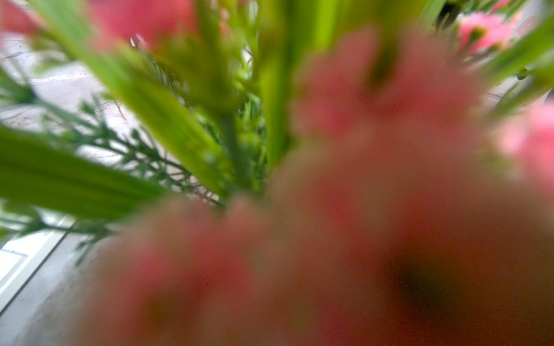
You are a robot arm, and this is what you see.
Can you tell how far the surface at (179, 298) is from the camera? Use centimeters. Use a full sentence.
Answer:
Looking through the camera, the surface at (179, 298) is about 6.4 cm away.
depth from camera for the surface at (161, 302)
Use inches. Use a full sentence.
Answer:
The surface at (161, 302) sits 2.5 in from the camera.
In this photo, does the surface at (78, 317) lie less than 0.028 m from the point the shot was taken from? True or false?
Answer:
false
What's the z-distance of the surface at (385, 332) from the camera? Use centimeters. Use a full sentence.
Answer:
The distance from the camera to the surface at (385, 332) is 5.6 cm.
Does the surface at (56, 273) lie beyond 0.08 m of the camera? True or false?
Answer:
true
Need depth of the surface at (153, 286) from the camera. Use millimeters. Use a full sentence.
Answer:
From where the picture was taken, the surface at (153, 286) is about 65 mm away.
